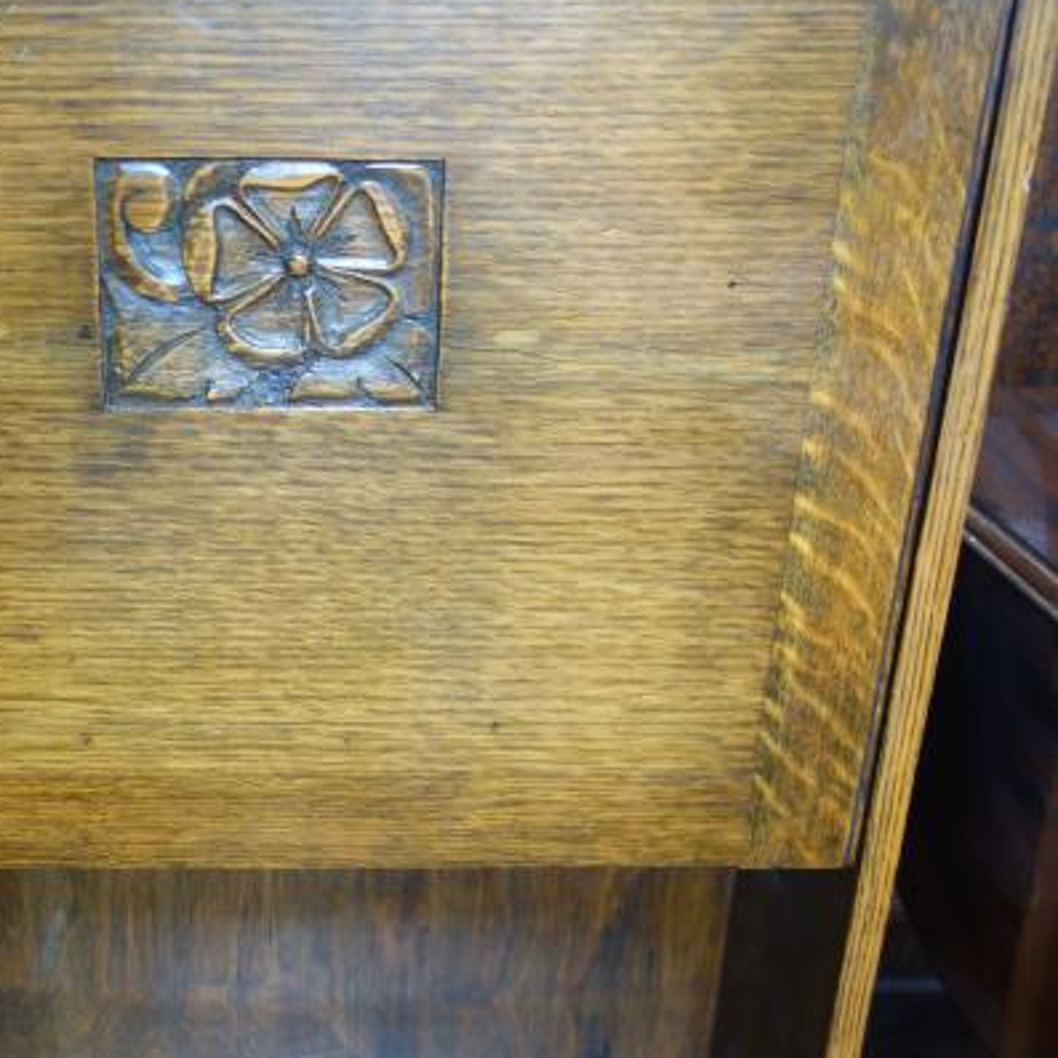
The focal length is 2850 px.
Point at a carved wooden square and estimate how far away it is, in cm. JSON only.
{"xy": [270, 283], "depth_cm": 139.5}
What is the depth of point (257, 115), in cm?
136.0
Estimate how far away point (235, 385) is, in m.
1.414
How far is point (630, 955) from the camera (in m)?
1.884
